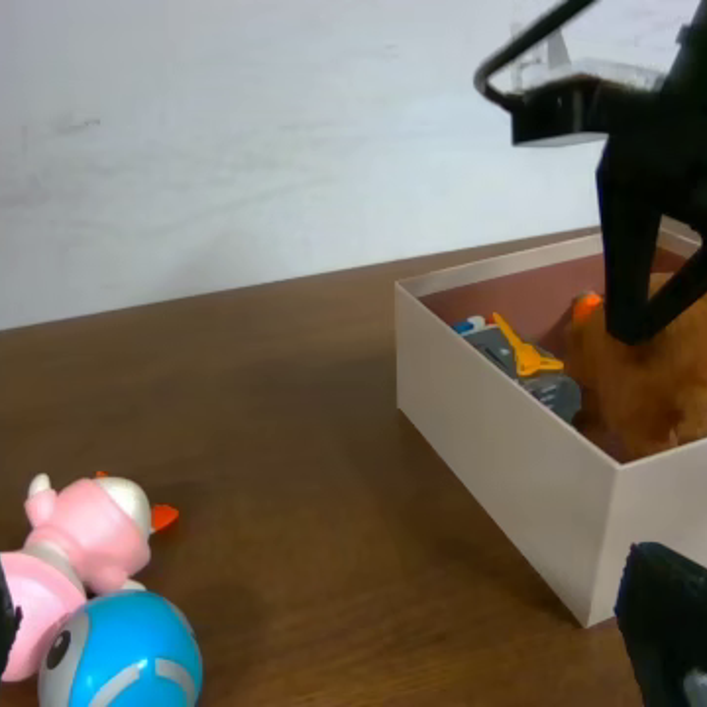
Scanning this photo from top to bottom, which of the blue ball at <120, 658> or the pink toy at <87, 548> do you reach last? the blue ball
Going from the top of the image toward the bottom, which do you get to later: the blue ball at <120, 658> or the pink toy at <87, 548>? the blue ball
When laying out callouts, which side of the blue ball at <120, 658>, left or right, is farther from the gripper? left
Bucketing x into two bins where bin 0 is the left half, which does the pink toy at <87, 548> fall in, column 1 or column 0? column 0
